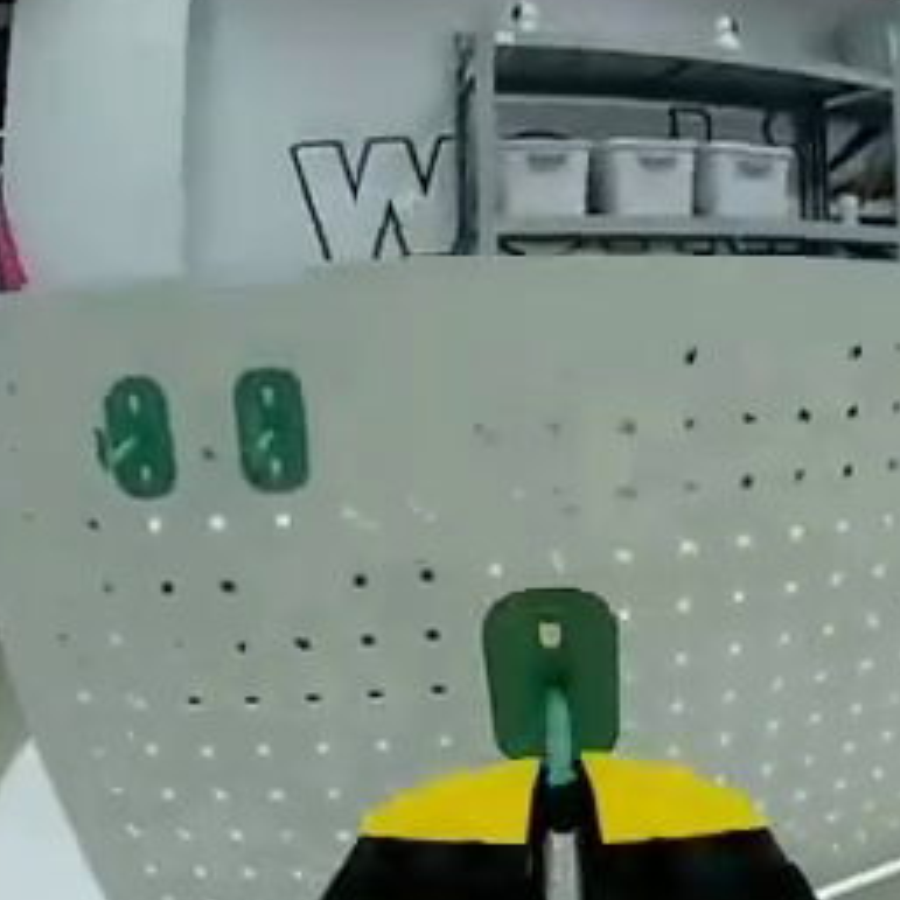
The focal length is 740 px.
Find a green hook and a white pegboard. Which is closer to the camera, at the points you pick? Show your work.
Green hook: pixel (551, 677), depth ≈ 12.9 cm
White pegboard: pixel (807, 572), depth ≈ 30.9 cm
Comparison: 12.9 < 30.9
Answer: green hook
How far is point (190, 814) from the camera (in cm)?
27.3
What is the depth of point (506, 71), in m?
2.25
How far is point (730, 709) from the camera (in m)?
0.32
